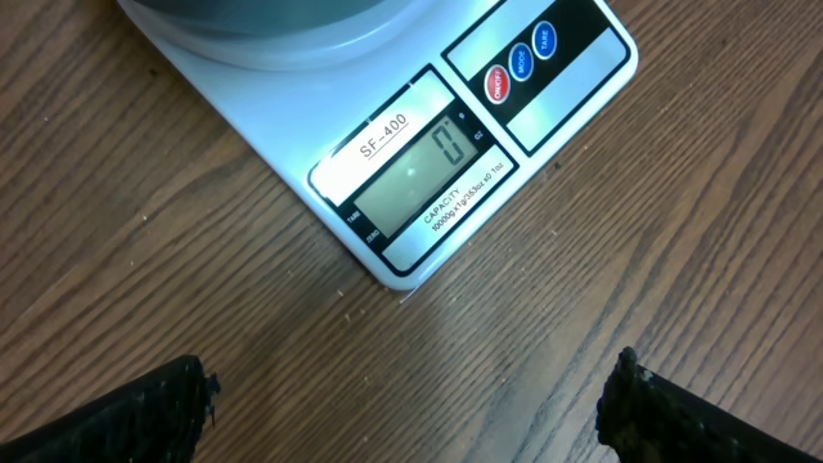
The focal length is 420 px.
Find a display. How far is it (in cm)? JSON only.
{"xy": [416, 178], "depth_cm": 16.5}
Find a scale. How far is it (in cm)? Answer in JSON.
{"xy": [404, 104], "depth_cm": 16.3}
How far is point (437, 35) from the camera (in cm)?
16.5
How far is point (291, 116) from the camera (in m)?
0.158
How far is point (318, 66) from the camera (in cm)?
15.8
